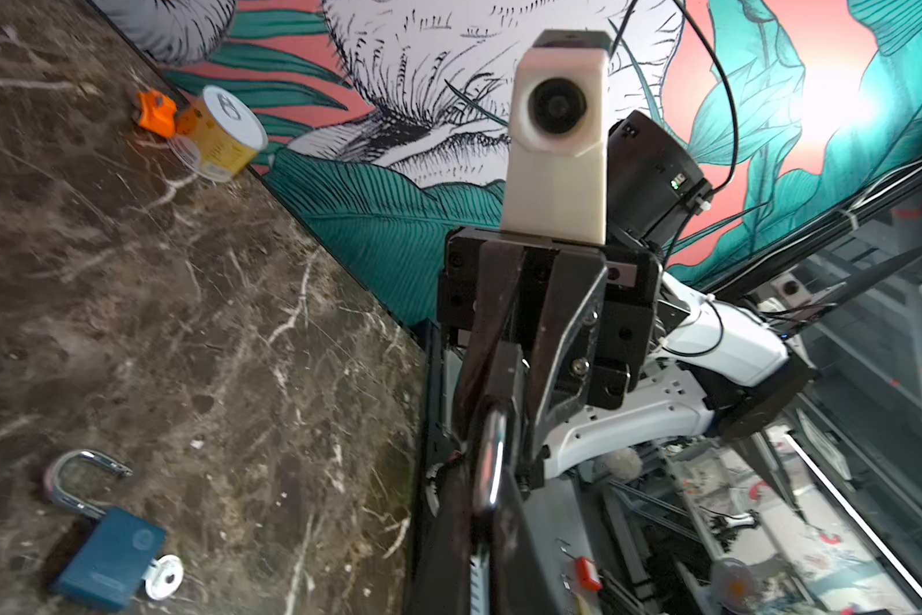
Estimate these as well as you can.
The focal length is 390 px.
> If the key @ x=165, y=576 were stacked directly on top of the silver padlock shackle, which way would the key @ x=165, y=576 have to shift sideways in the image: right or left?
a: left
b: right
b
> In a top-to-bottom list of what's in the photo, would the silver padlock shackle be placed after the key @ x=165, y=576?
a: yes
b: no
b
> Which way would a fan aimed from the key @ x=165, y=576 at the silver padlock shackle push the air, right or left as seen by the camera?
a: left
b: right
b
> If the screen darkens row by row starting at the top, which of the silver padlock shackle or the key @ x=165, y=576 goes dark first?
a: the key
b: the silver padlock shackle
b
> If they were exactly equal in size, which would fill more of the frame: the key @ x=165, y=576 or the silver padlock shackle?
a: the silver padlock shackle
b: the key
a
